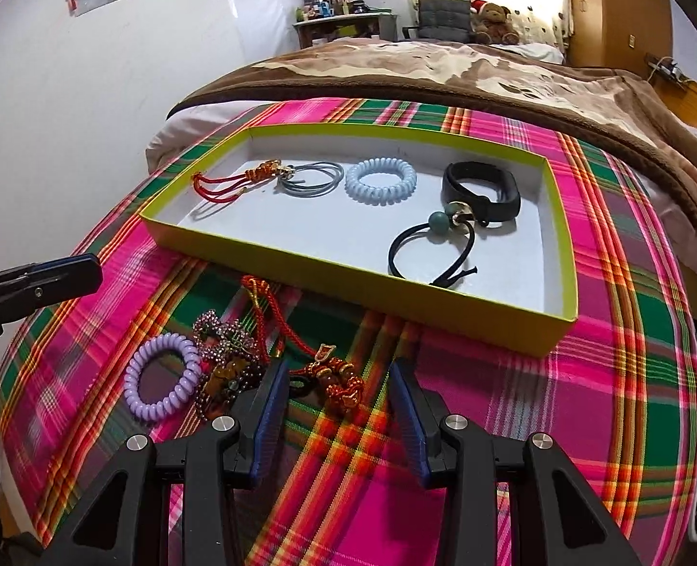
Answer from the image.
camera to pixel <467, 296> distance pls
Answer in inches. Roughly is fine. 4 inches
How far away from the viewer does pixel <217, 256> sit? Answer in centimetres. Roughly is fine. 17 centimetres
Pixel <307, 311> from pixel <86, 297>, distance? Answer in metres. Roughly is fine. 0.21 metres
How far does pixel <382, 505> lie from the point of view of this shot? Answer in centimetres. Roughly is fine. 9 centimetres
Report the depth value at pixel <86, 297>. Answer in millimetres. 183 millimetres
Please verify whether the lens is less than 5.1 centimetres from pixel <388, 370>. no
